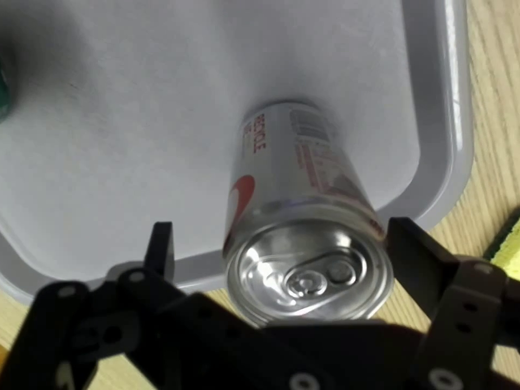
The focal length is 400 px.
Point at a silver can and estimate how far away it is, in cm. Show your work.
Location: (309, 267)
Opposite edges: (227, 216), (371, 207)
Apparent size = √((371 - 227)² + (216 - 207)²) = 144 px
Physical size ≈ 4.9 cm
Distance = focal length × physical size / apparent size = 400 × 4.9 / 144 = 13.6 cm
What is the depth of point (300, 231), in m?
0.128
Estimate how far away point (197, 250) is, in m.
0.264
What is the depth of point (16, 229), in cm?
26.9
